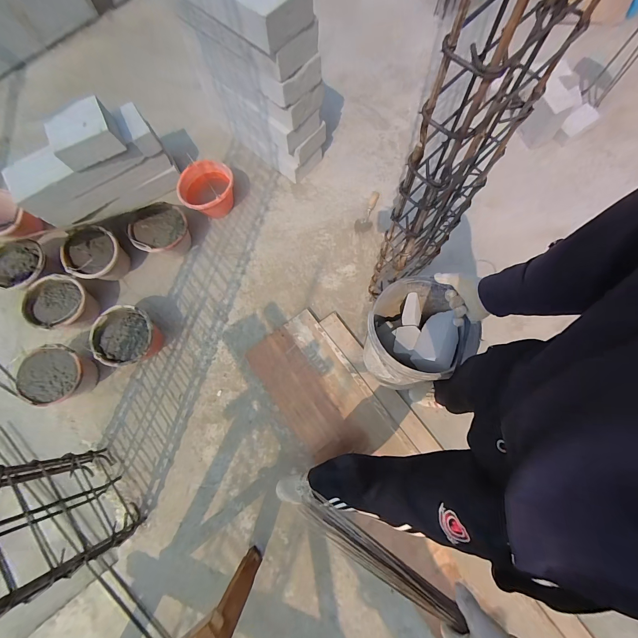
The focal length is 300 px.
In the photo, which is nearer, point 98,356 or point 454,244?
point 98,356

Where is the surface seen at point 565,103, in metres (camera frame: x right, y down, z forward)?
(1.016, -0.887, 1.256)

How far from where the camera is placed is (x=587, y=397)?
239 mm

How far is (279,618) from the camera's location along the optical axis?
102.1cm

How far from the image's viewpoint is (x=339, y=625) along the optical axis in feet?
3.383

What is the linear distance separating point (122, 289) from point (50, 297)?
0.253 metres

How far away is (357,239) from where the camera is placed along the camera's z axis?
137.4 cm

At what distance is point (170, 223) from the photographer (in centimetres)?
132.8

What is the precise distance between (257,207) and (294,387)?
87.5cm

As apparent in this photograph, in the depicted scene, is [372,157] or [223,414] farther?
[372,157]

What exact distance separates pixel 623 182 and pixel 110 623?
261.6 cm

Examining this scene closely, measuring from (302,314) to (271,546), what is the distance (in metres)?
0.855

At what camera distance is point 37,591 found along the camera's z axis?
27.99 inches

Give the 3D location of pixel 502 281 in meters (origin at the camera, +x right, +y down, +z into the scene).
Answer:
(0.312, -0.063, 0.519)

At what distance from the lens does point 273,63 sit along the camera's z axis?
3.210 ft

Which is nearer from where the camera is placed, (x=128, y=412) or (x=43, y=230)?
(x=128, y=412)

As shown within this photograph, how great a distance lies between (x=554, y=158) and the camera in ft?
4.655

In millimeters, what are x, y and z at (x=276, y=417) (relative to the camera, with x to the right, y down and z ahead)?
(-167, 389, 1197)

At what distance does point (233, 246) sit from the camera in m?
1.427

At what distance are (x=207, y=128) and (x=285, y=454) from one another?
1.801 metres

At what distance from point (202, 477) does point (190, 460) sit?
0.256 ft
